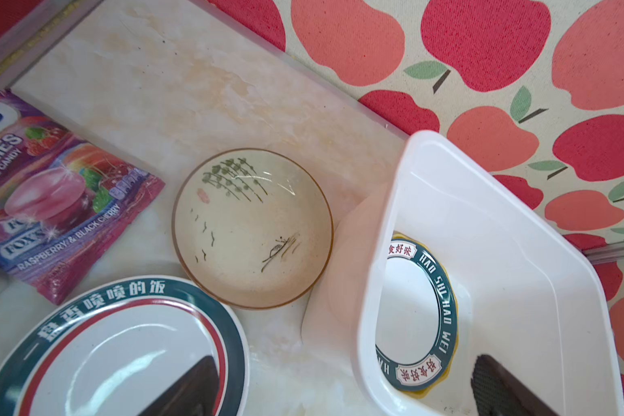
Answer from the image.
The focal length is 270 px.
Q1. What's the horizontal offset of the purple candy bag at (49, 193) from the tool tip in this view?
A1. 25.1 cm left

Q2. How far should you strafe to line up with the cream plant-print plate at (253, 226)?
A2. 11.4 cm left

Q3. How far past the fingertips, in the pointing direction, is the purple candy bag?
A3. 14.8 cm

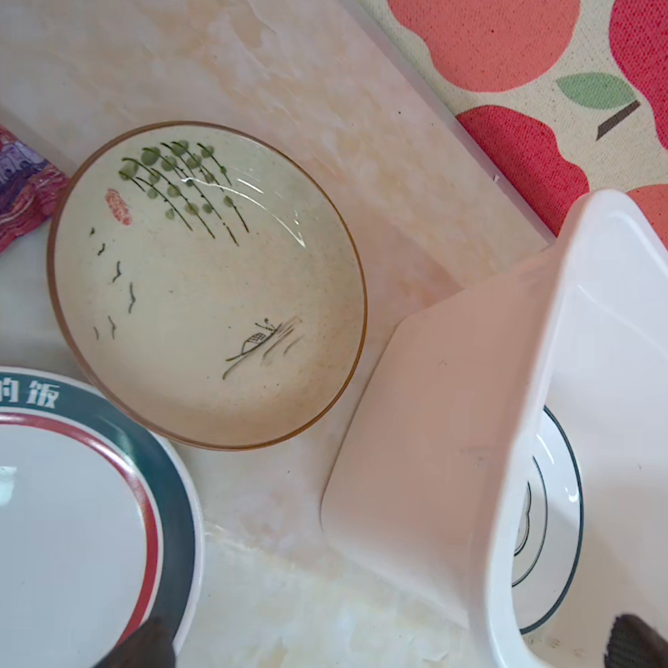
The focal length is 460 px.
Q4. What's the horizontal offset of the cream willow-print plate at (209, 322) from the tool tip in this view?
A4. 11.2 cm left

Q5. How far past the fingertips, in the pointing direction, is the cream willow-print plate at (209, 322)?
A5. 19.9 cm

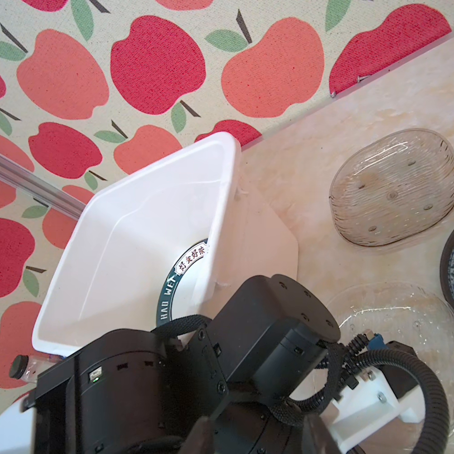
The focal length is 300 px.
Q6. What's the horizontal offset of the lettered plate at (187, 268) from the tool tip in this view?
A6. 11.6 cm left

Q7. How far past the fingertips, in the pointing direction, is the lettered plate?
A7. 39.7 cm

